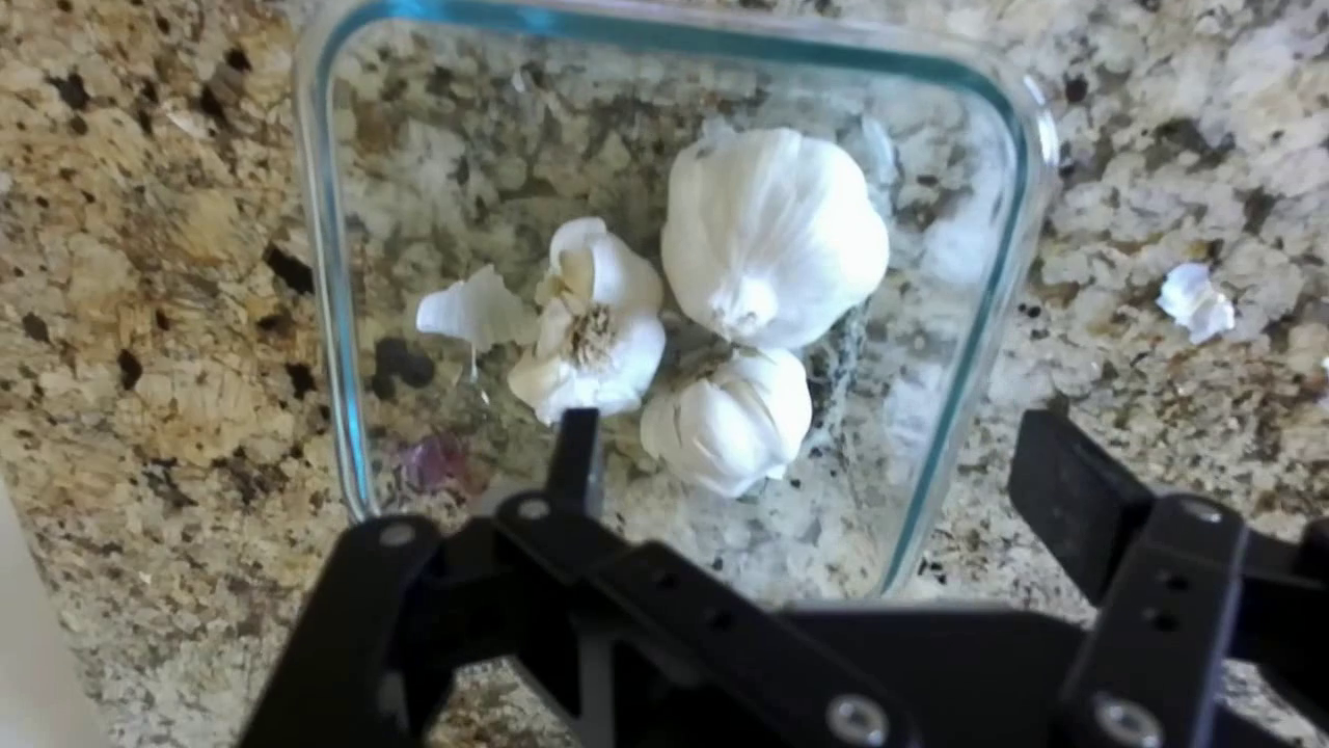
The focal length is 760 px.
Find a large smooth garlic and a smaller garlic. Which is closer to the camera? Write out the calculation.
Large smooth garlic: pixel (775, 245), depth ≈ 19.0 cm
Smaller garlic: pixel (732, 421), depth ≈ 21.6 cm
Comparison: 19.0 < 21.6
Answer: large smooth garlic
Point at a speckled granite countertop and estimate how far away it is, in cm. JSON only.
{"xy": [155, 417], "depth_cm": 29.6}
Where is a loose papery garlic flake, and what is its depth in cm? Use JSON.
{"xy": [477, 310], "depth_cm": 25.0}
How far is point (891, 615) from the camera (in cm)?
9.6
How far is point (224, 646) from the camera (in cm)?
35.8
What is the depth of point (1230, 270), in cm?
22.1
